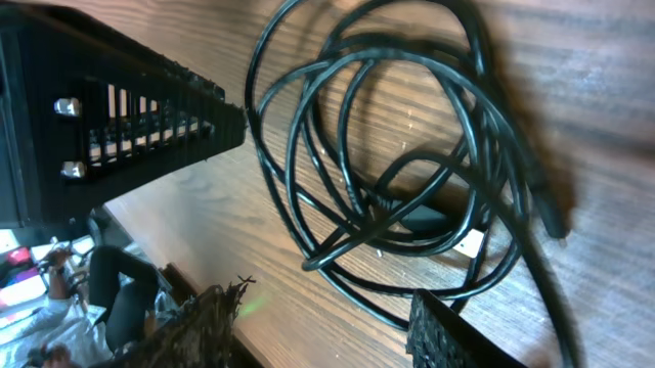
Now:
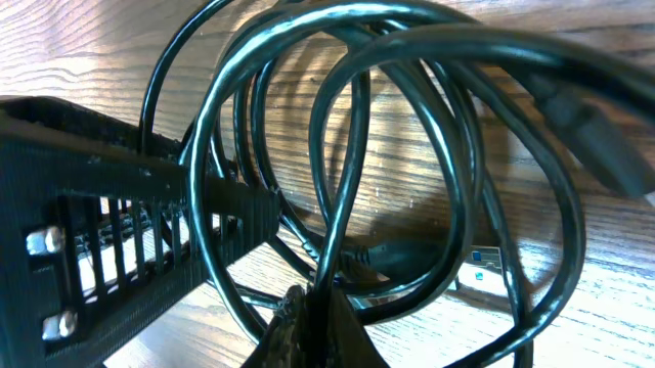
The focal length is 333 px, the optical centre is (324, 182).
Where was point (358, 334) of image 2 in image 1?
on the gripper
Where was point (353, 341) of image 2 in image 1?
on the gripper
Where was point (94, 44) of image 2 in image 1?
out of view
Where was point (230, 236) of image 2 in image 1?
on the gripper
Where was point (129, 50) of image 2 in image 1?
out of view
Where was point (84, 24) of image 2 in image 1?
out of view
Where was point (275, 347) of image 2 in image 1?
on the gripper
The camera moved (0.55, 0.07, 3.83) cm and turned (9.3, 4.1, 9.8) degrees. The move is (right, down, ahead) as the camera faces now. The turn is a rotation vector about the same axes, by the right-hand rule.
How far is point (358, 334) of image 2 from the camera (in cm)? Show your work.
Same point in image 1: it moves with the camera, so can't triangulate
Estimated depth ≈ 6.5 cm
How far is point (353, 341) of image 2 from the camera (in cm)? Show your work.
Same point in image 1: it moves with the camera, so can't triangulate
Estimated depth ≈ 6.2 cm
